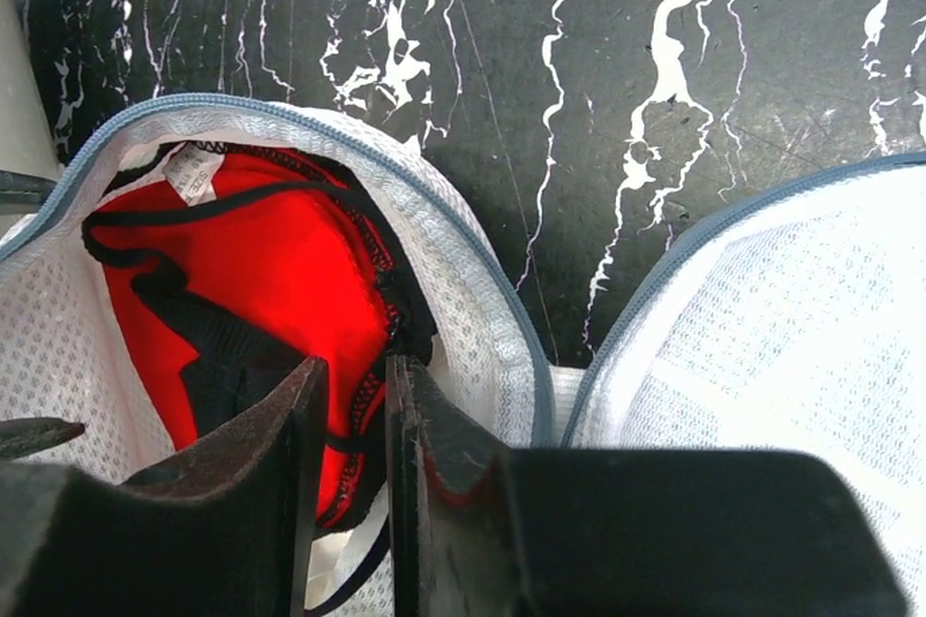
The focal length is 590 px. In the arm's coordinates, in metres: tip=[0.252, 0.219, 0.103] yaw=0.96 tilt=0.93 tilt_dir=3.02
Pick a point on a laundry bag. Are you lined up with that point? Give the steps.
Laundry bag: pixel (781, 344)
Spot straight below the gripper: (482, 326)
Gap right in the picture: about 0.096 m
Gap up in the picture: about 0.000 m
Picture right, in the arm's axes = (cos(yaw), sin(yaw)) = (cos(0.96), sin(0.96)) = (0.574, 0.819)
Picture up, in the arm's axes = (-sin(yaw), cos(yaw)) = (-0.819, 0.574)
Move = gap right * picture right + gap up * picture up = 0.096 * (0.574, 0.819) + 0.000 * (-0.819, 0.574) = (0.055, 0.079) m
Goal = tip + move = (0.252, 0.219) + (0.055, 0.079) = (0.307, 0.298) m
Length of the move = sqrt(0.055^2 + 0.079^2) = 0.096 m
Lined up (within 0.02 m)? 0.096 >= 0.02, so no
